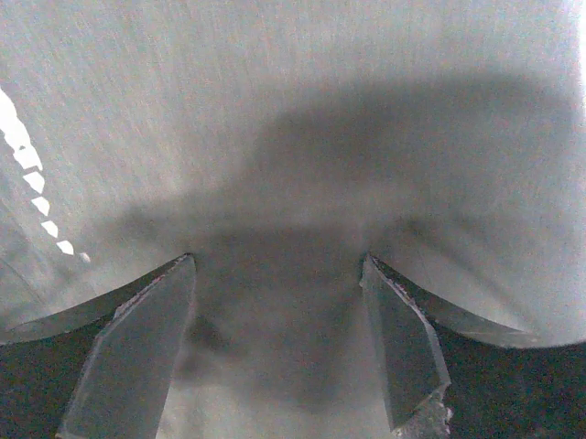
How far is pixel 148,206 from where the picture was taken in mm?
140mm

How far is pixel 380,150 from where the picture was taken in mm?
132mm

How far is pixel 271,191 from where the picture was taken in mm?
137mm

How far is pixel 538,240 from where the picture was taken in mm?
140mm

How far is pixel 428,283 from where the picture was taken in mm?
146mm

